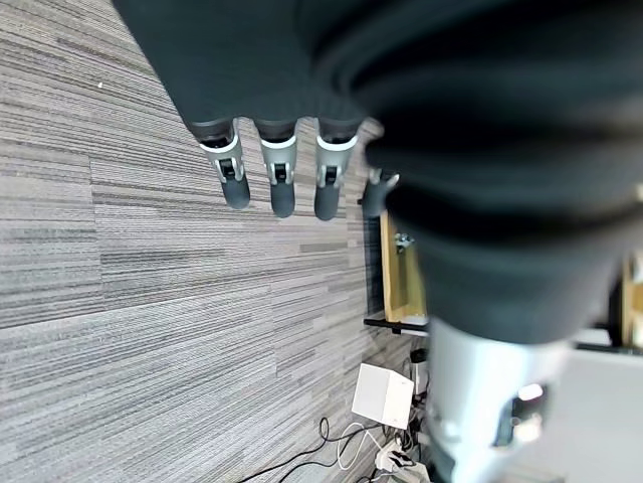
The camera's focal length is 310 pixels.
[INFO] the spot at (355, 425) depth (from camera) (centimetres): 132.0
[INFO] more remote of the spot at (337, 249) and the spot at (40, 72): spot at (337, 249)
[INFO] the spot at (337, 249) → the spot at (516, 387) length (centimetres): 117.6
